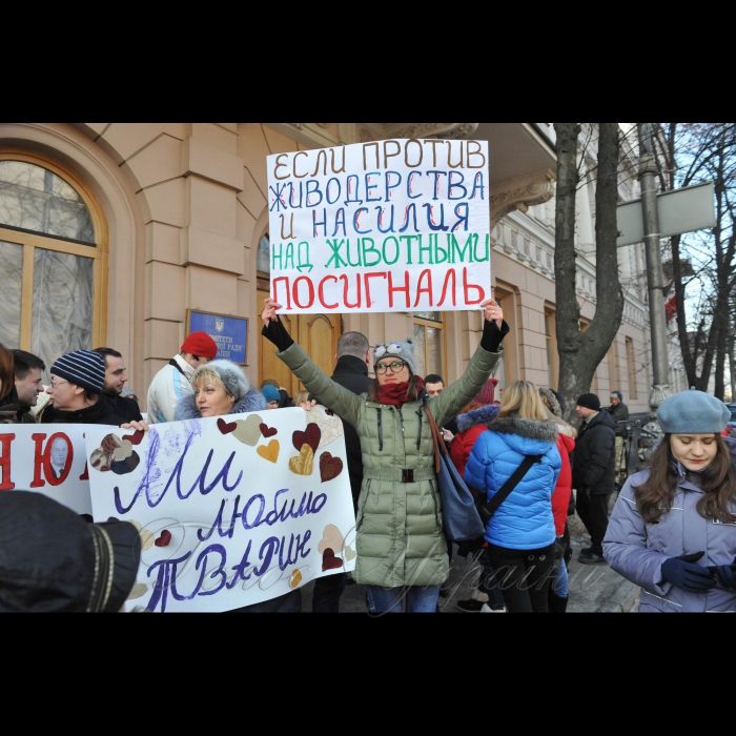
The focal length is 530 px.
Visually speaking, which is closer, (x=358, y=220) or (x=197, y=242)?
(x=358, y=220)

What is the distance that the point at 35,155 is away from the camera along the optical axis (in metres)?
4.91

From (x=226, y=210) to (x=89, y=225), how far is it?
1447 mm

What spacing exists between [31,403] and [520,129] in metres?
8.27

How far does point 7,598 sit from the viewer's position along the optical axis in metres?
0.87

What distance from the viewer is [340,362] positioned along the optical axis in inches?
129

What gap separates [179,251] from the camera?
5672mm

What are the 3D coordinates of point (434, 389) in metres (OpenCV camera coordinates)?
(0.64, 0.21, 5.11)

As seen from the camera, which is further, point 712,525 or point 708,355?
point 708,355

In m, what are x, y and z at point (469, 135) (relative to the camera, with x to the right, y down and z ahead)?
(1.59, -3.65, 8.34)

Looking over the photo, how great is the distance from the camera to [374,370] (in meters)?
2.52

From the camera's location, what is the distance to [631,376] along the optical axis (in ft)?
75.0

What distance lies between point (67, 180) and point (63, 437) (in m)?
3.68

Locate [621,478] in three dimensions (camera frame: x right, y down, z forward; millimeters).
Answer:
(3538, 1545, 7418)

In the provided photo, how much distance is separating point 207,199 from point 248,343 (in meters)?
1.66

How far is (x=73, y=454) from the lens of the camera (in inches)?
100.0

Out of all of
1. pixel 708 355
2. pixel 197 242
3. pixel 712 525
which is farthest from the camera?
pixel 708 355

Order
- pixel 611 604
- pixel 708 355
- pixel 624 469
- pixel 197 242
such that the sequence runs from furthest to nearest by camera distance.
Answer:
pixel 708 355, pixel 624 469, pixel 197 242, pixel 611 604

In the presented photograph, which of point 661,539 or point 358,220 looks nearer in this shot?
point 661,539

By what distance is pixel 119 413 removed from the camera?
2.85 m

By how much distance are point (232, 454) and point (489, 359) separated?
4.22 ft

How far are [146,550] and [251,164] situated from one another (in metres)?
5.48

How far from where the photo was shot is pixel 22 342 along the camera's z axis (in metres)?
4.67
